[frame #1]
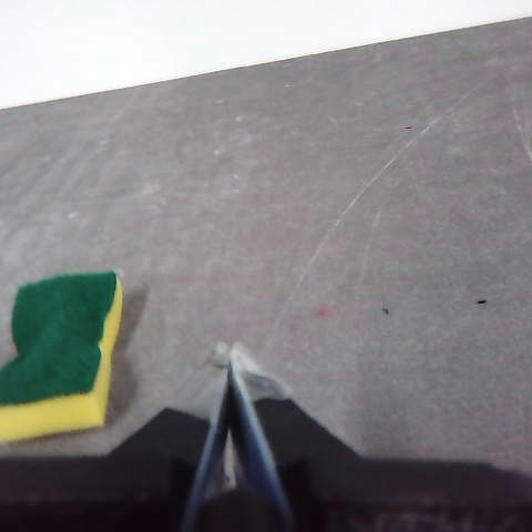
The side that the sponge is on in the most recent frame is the left.
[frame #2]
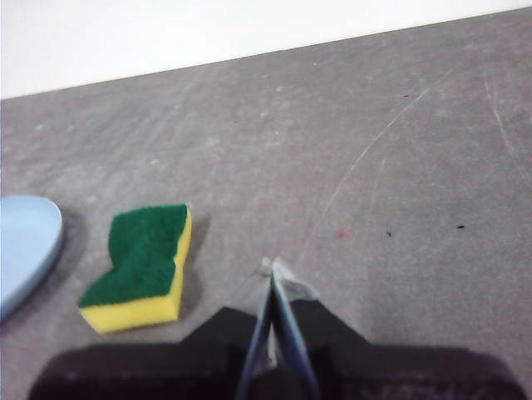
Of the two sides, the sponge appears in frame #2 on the left.
